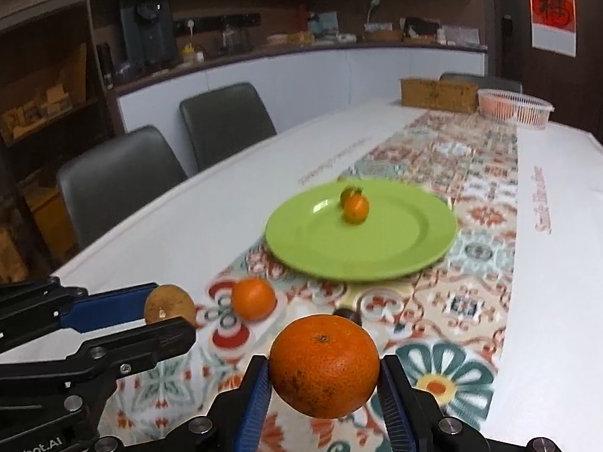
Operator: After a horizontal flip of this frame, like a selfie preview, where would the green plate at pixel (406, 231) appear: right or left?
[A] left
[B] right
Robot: A
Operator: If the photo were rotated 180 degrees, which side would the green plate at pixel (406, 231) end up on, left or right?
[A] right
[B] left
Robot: B
